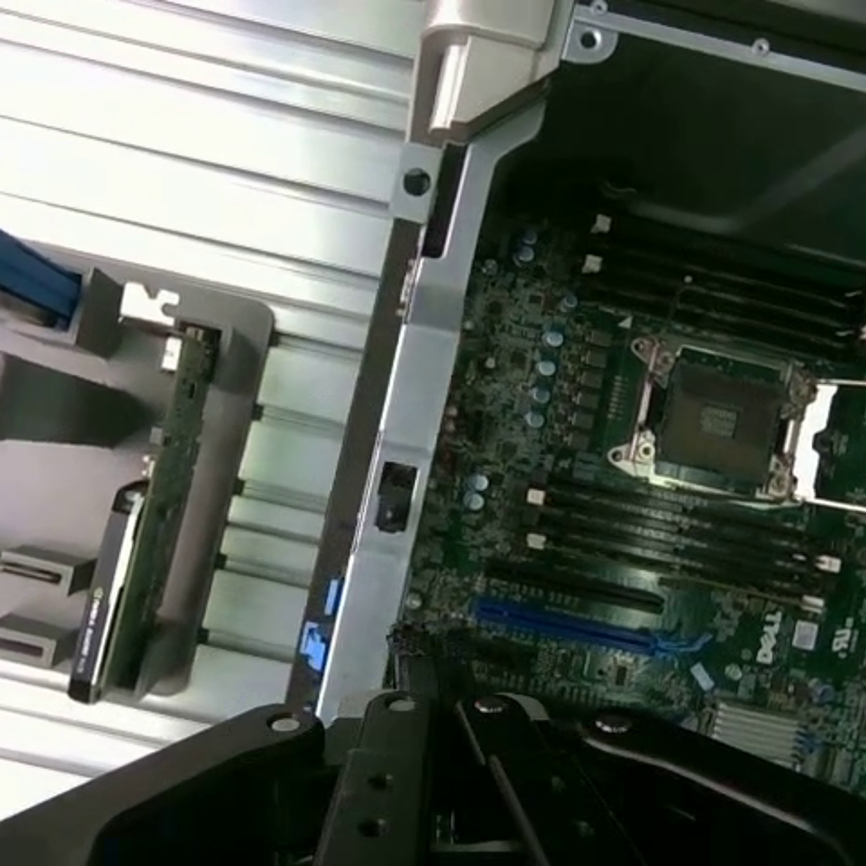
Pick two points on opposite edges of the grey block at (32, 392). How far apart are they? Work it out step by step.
Real span ≈ 2.7 cm
Opposite edges: (23, 439), (38, 364)
Apparent span = √((38 - 23)² + (439 - 364)²) = 76 px
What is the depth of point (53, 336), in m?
0.326
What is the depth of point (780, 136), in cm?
25.6
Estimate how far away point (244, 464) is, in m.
0.371
